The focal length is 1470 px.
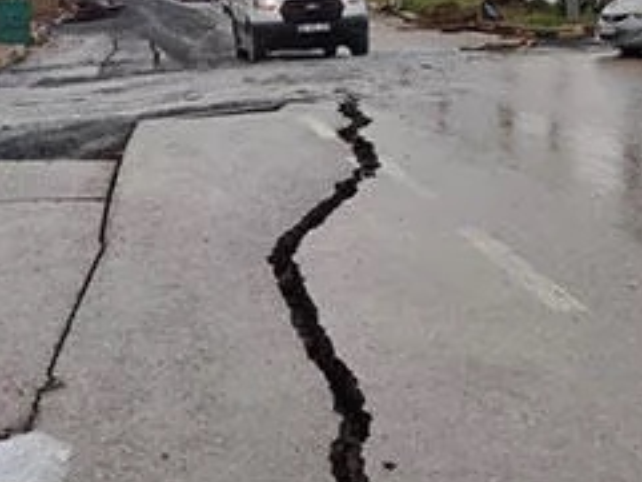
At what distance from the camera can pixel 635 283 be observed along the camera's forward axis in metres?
6.90

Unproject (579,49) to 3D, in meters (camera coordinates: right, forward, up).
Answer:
(4.20, 24.31, 3.14)

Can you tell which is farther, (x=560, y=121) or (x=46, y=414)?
(x=560, y=121)

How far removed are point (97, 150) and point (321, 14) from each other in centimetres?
1175

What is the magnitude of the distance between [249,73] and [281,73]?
0.53 m

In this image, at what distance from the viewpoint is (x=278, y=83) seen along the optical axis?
56.5 feet

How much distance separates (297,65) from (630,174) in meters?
10.8

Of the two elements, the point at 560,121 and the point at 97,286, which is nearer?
the point at 97,286

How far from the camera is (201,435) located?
15.2ft

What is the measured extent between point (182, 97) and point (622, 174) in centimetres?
686

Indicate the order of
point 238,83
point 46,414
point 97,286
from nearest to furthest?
1. point 46,414
2. point 97,286
3. point 238,83

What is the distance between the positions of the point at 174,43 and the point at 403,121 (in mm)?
19543

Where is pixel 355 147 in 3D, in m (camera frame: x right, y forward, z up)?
(0.26, 11.46, 0.73)

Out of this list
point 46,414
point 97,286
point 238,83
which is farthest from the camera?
point 238,83

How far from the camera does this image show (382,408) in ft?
16.4

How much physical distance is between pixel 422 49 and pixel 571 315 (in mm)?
18867

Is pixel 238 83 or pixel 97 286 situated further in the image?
pixel 238 83

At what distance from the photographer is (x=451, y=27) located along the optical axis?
107 ft

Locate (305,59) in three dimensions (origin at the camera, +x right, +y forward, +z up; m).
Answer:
(-0.25, 22.46, 2.78)

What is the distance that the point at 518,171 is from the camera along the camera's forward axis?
33.9 ft

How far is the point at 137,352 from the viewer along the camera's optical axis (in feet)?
18.2

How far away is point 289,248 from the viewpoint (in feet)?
25.0

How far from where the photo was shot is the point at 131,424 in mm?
4705
